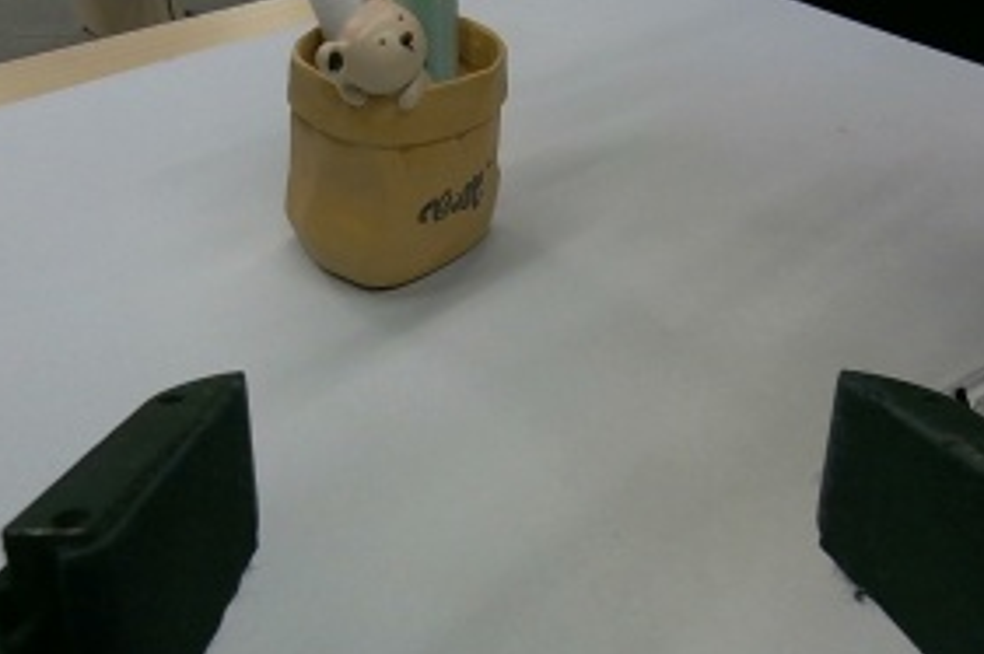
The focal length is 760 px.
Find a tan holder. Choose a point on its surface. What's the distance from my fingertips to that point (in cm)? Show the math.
Where the fingertips would meet: at (543, 411), depth ≈ 11.4 cm
Tan holder: at (393, 169), depth ≈ 25.5 cm
Ahead = object depth - fingertip depth = 25.5 - 11.4 = 14.1 cm
Right of the fingertips ≈ -3.8 cm
Down from the fingertips ≈ -7.2 cm
Straight-line distance = sqrt(ahead^2 + right^2 + down^2) = sqrt(14.1^2 + (-3.8)^2 + (-7.2)^2) = 16.3 cm
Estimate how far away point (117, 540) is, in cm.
6.4
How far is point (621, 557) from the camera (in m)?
0.215
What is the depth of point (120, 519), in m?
0.066
